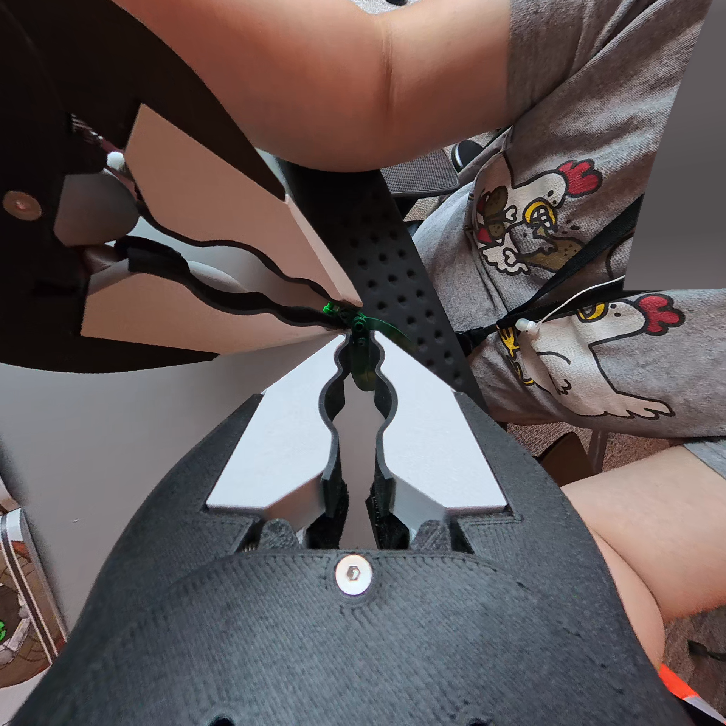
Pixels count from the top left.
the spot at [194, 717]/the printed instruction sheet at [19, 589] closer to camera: spot at [194, 717]
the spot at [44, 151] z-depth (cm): 6.7
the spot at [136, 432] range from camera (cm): 20.0
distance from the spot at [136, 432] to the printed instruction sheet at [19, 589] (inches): 3.5
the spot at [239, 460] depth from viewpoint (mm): 74
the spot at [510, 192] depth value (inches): 11.0
